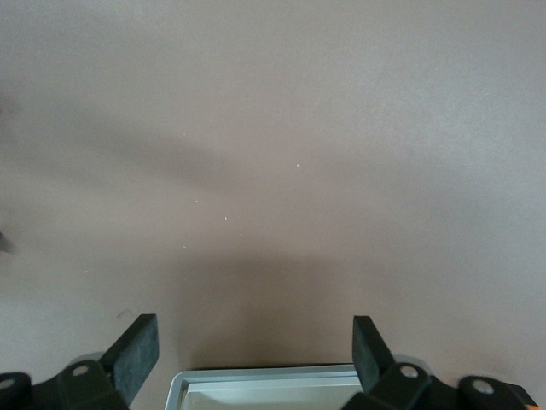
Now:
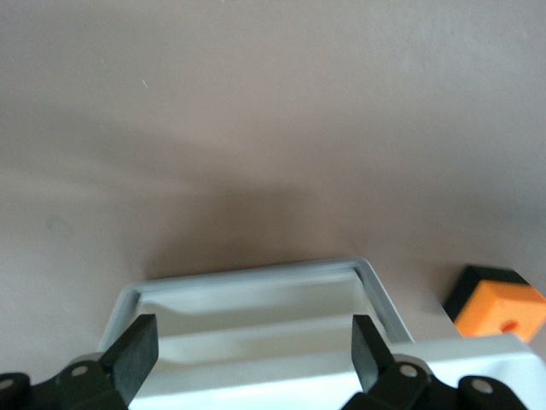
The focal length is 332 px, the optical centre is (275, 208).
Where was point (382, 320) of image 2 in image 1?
out of view
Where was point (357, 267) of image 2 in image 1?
hidden
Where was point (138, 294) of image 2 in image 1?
[187, 383]
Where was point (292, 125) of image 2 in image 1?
[336, 258]
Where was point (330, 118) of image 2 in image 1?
[368, 254]
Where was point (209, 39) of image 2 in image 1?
[280, 193]
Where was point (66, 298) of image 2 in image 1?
hidden
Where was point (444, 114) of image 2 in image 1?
[460, 256]
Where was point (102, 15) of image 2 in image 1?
[202, 172]
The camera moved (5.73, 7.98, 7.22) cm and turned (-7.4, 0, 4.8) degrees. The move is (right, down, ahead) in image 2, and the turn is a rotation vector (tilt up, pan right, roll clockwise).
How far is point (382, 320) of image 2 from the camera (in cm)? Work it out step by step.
In image 1: out of view, so can't triangulate
Estimated depth ~ 32.6 cm
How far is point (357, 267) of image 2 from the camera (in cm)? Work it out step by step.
In image 1: hidden, so can't triangulate
Estimated depth ~ 38.6 cm
